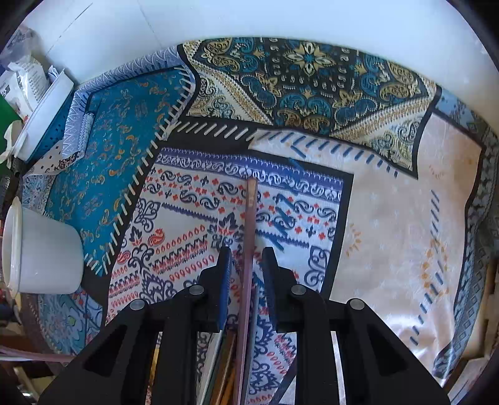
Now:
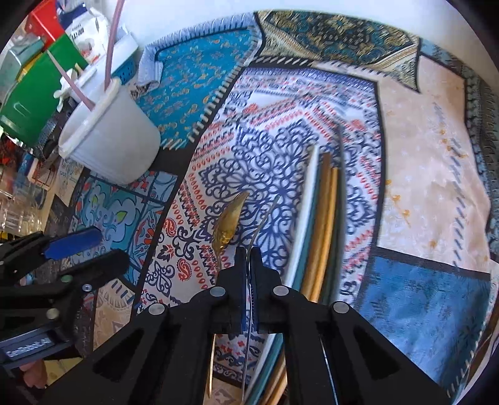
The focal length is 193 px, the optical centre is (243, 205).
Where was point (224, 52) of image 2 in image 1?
[149, 105]
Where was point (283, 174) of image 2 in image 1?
hidden
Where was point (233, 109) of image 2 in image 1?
[139, 234]
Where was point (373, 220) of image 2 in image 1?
[275, 388]
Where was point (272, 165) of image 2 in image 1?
hidden
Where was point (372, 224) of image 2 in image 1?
[273, 391]
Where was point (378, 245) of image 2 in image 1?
[278, 402]
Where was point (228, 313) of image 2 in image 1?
on the gripper
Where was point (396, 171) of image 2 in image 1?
hidden
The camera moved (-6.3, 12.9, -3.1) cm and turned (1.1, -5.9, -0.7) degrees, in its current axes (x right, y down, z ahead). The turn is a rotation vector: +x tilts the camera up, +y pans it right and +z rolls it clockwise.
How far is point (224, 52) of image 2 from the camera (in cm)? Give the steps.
Same point in image 1: (149, 105)
Lens distortion: too large to triangulate
Depth ≈ 24.1 cm
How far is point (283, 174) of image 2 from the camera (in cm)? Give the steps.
Same point in image 1: hidden, so can't triangulate
Depth ≈ 14.8 cm
